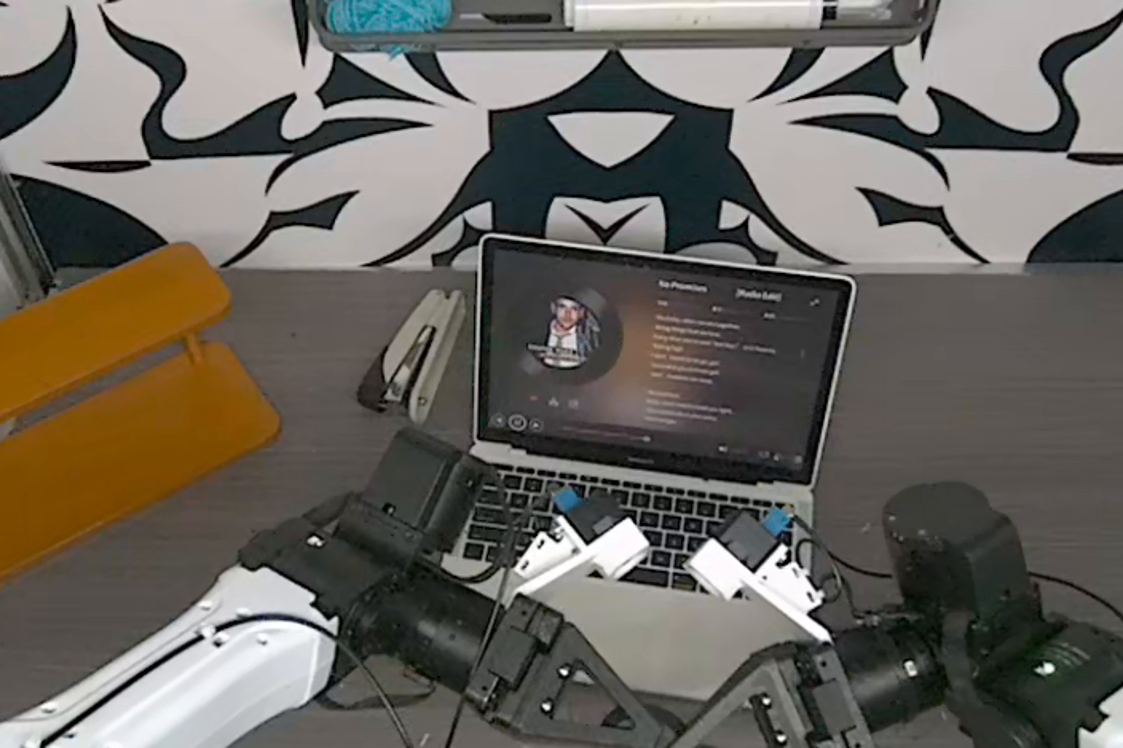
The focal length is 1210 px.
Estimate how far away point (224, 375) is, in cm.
113.2
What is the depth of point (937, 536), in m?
0.630
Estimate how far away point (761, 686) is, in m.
0.659
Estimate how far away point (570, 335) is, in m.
1.006
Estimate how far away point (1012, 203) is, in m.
1.206
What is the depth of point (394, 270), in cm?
125.4
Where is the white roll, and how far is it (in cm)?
(701, 0), 90.9 cm
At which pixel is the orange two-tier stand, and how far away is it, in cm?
(42, 418), 109.1 cm
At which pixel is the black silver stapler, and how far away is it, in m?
(413, 370), 1.103 m
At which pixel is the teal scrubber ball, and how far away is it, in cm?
(396, 0), 92.0 cm
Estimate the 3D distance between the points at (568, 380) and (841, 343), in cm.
22.6
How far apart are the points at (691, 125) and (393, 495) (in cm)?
59.9
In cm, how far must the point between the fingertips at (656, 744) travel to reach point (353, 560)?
19.8
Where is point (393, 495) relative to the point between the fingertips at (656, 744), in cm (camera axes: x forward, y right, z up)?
0.4, -14.6, 13.8
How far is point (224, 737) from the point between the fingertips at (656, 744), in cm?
24.8
